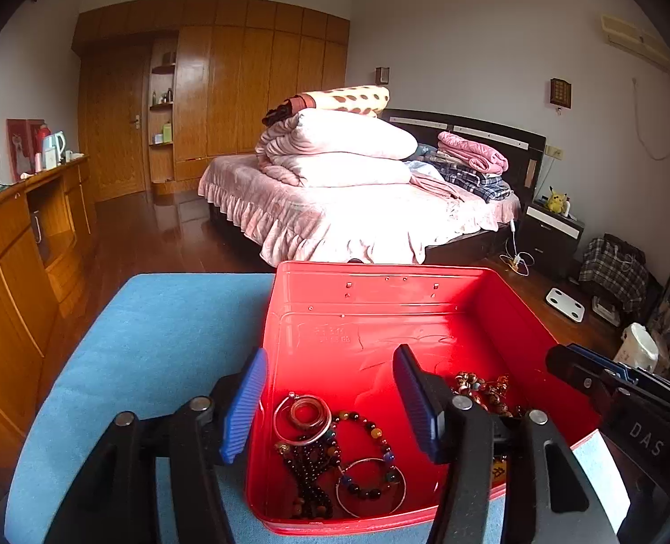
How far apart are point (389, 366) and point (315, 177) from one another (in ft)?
2.96

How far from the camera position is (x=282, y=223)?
1.00 metres

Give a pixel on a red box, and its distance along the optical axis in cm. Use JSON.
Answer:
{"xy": [375, 305], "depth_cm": 30.3}

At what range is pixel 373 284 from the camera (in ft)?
0.95

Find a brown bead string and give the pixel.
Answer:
(482, 388)

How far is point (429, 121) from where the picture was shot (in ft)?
8.03

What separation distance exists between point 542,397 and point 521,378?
38 millimetres

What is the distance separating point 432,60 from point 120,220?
3.56 metres

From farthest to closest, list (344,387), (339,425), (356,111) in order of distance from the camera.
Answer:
(356,111) > (344,387) > (339,425)

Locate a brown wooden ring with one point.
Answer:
[304, 415]

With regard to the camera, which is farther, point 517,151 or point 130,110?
point 130,110

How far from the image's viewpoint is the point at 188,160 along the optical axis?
2652 mm

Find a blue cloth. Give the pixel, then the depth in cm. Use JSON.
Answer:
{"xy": [152, 332], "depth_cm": 24.7}

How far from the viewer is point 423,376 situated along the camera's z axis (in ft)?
0.29

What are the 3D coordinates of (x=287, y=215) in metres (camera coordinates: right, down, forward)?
(-0.171, -0.205, 0.969)

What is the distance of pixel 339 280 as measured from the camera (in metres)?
0.28

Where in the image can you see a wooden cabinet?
(22, 252)

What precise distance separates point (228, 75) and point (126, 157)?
1639 millimetres

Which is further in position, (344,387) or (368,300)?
(368,300)

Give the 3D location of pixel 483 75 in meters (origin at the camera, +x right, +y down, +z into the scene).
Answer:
(1.406, -1.868, 1.817)

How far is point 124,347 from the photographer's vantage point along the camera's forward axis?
0.723 feet

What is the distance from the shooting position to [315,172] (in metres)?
1.01
